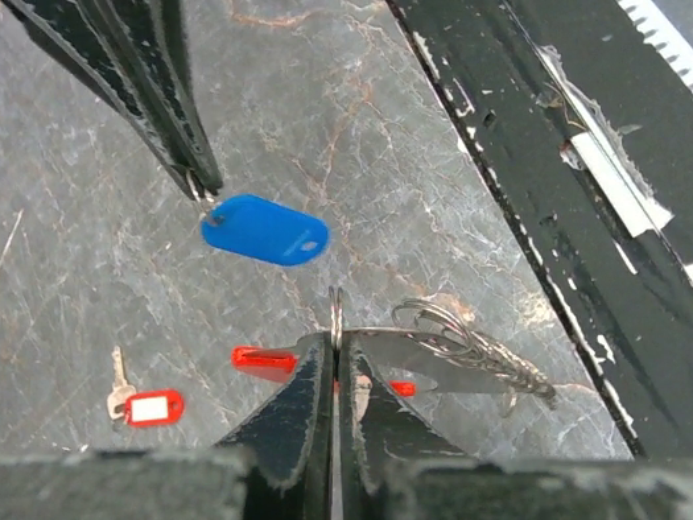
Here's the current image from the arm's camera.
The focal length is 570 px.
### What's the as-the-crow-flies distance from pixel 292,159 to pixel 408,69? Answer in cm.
10.1 cm.

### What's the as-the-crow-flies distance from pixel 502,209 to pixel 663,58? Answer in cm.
12.1 cm.

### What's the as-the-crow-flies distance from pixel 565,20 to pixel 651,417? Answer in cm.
23.9 cm.

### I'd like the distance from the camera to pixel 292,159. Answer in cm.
41.0 cm.

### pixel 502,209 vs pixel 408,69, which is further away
Pixel 408,69.

